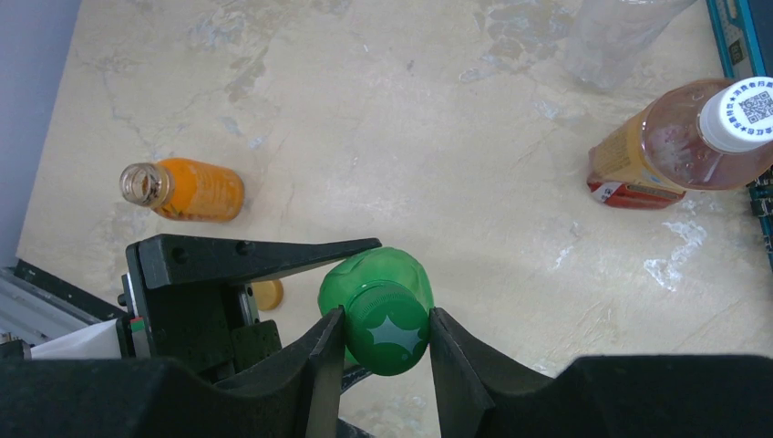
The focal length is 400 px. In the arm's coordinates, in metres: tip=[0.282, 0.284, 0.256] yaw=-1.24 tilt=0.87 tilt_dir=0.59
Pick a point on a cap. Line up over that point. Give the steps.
Cap: pixel (736, 114)
Going straight down, the gripper lands at: (387, 321)
Offset right in the image ≈ 0.144 m
Offset up in the image ≈ 0.086 m
Image right, in the arm's axes = (cos(yaw), sin(yaw)) = (cos(-1.24), sin(-1.24)) = (0.325, -0.946)
Image up, in the arm's axes = (-sin(yaw), cos(yaw)) = (0.946, 0.325)
Move = offset right * image right + offset up * image up = 0.144 * (0.325, -0.946) + 0.086 * (0.946, 0.325) = (0.128, -0.108) m
New position = tip + move = (0.282, 0.284) + (0.128, -0.108) = (0.410, 0.176) m
Distance to move = sqrt(0.128^2 + (-0.108)^2) = 0.167 m
Lined up already (within 0.02 m)? 0.167 >= 0.02, so no
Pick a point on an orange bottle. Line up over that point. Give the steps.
Orange bottle: pixel (191, 191)
Going straight down, the gripper lands at: (387, 321)
Offset right in the image ≈ -0.243 m
Offset up in the image ≈ 0.091 m
Image right, in the arm's axes = (cos(yaw), sin(yaw)) = (cos(-1.24), sin(-1.24)) = (0.325, -0.946)
Image up, in the arm's axes = (-sin(yaw), cos(yaw)) = (0.946, 0.325)
Move = offset right * image right + offset up * image up = -0.243 * (0.325, -0.946) + 0.091 * (0.946, 0.325) = (0.007, 0.259) m
New position = tip + move = (0.282, 0.284) + (0.007, 0.259) = (0.289, 0.543) m
Distance to move = sqrt(0.007^2 + 0.259^2) = 0.259 m
Lined up already (within 0.02 m)? 0.259 >= 0.02, so no
